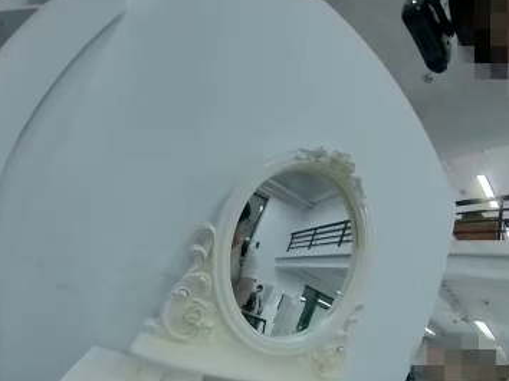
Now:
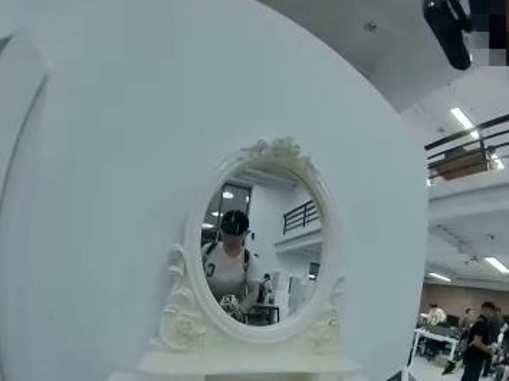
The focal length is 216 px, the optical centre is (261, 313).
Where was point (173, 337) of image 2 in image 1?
[175, 323]
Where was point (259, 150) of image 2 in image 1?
[317, 156]
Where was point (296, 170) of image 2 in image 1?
[345, 187]
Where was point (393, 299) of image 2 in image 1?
[397, 339]
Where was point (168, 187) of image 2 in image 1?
[215, 162]
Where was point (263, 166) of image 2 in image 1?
[311, 174]
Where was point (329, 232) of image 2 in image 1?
[361, 257]
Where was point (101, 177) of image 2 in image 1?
[146, 129]
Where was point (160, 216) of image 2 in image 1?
[197, 189]
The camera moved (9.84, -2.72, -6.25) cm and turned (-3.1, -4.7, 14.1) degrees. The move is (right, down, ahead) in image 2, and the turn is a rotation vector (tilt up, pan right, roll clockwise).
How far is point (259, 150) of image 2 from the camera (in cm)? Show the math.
Match in image 1: (317, 156)
Lens distortion: too large to triangulate
Depth: about 60.9 cm
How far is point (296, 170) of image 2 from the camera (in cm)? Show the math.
Match in image 1: (345, 187)
Lens distortion: too large to triangulate
Depth: about 68.0 cm
